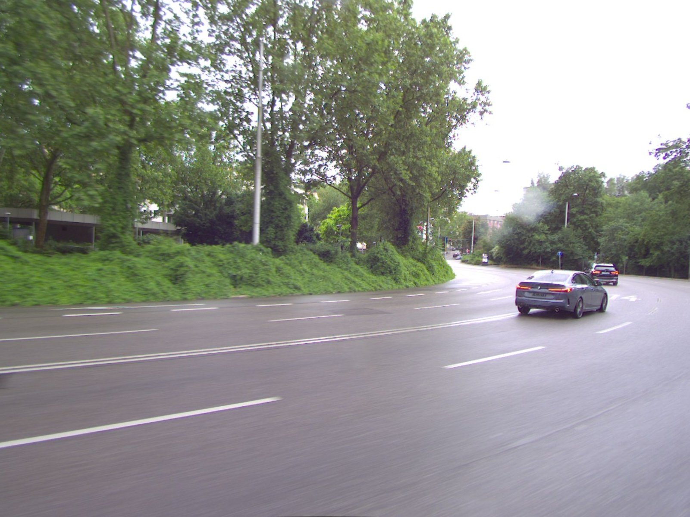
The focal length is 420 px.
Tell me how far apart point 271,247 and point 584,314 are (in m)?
16.8

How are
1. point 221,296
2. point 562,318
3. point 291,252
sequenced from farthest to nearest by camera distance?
1. point 291,252
2. point 221,296
3. point 562,318

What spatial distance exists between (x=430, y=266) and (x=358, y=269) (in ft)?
36.0

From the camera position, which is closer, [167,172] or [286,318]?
[286,318]

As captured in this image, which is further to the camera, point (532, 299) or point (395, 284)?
point (395, 284)

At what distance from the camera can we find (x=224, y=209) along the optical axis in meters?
35.2

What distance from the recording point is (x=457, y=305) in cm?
1540

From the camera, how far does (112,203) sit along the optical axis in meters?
19.2

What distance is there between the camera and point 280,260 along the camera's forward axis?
912 inches

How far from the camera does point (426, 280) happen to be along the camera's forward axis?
107 ft

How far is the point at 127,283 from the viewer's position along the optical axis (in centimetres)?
1677

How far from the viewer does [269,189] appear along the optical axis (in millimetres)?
24972

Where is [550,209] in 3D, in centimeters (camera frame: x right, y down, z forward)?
(3747, -871, 7965)

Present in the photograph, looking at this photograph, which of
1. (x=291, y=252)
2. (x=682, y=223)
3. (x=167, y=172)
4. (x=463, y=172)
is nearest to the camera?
(x=291, y=252)

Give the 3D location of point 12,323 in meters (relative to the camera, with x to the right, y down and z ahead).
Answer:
(-7.81, 1.47, 9.64)

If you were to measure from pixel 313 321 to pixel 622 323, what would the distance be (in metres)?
8.06

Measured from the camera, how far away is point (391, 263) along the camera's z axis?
28.7 m

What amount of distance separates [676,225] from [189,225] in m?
58.7

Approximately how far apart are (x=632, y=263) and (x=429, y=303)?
59.8 m

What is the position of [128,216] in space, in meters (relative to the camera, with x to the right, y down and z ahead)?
(-10.47, -1.93, 20.10)

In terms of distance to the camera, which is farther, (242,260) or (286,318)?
(242,260)

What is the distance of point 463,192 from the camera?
36766 millimetres

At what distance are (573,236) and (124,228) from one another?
245ft
